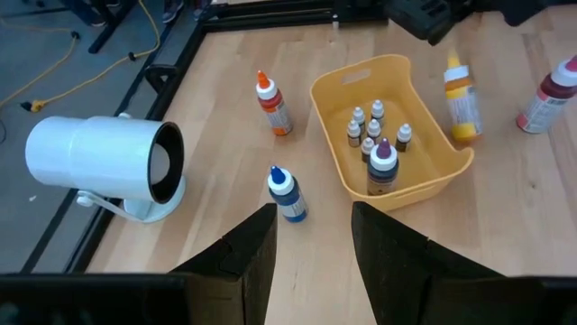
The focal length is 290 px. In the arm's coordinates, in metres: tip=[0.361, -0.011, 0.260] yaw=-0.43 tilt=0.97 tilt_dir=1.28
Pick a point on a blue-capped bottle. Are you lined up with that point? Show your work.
Blue-capped bottle: at (288, 195)
Where the gripper would land if lowered vertically: (349, 317)
Gap right in the picture ~ -0.053 m
Gap up in the picture ~ 0.115 m
Picture right, in the arm's axes = (cos(yaw), sin(yaw)) = (cos(-0.43), sin(-0.43)) = (0.909, -0.417)
Picture up, in the arm's axes = (-sin(yaw), cos(yaw)) = (0.417, 0.909)
Move = gap right * picture right + gap up * picture up = -0.053 * (0.909, -0.417) + 0.115 * (0.417, 0.909) = (0.000, 0.127) m
Goal = tip + move = (0.361, -0.011) + (0.000, 0.127) = (0.361, 0.116) m
Length of the move = sqrt(0.000**2 + 0.127**2) = 0.127 m
Lined up (within 0.02 m)? 0.127 >= 0.02, so no
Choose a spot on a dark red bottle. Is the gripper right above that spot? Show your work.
Dark red bottle: at (550, 99)
Where the gripper would land if lowered vertically: (349, 317)
Gap right in the picture ~ 0.261 m
Gap up in the picture ~ 0.211 m
Picture right, in the arm's axes = (cos(yaw), sin(yaw)) = (cos(-0.43), sin(-0.43)) = (0.909, -0.417)
Picture up, in the arm's axes = (-sin(yaw), cos(yaw)) = (0.417, 0.909)
Move = gap right * picture right + gap up * picture up = 0.261 * (0.909, -0.417) + 0.211 * (0.417, 0.909) = (0.325, 0.083) m
Goal = tip + move = (0.361, -0.011) + (0.325, 0.083) = (0.686, 0.072) m
Length of the move = sqrt(0.325**2 + 0.083**2) = 0.335 m
Lined up (within 0.02 m)? 0.335 >= 0.02, so no
